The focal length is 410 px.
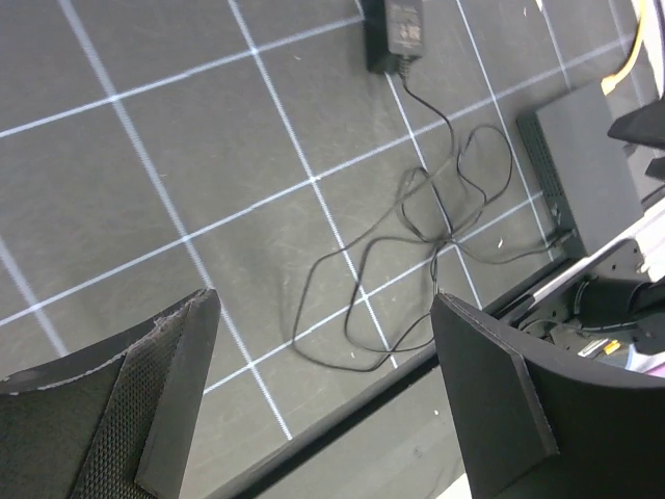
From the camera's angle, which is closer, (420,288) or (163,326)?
(163,326)

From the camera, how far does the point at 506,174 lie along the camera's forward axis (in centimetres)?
40.4

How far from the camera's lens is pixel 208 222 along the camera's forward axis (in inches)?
12.00

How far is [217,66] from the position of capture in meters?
0.308

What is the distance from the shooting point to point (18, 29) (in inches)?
10.40

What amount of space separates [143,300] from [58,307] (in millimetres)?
53

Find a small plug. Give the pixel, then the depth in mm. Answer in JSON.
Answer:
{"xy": [562, 237], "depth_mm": 417}

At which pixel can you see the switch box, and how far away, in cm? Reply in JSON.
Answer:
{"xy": [582, 167], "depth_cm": 40.7}

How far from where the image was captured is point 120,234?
28.4 cm

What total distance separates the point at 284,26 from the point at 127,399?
321 millimetres

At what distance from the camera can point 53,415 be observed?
0.062 m

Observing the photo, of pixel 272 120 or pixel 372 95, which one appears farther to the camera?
pixel 372 95

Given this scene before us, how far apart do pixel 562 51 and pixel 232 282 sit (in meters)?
0.418

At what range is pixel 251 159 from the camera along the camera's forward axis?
12.47 inches

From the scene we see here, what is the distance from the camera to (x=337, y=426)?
13.47 inches

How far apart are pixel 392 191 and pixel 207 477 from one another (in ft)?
0.894

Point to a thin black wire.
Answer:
(408, 221)

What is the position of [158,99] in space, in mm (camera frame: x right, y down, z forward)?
(-127, -110, 293)

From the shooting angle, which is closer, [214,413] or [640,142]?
[640,142]

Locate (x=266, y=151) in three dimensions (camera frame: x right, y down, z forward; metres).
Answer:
(-0.053, -0.079, 0.321)
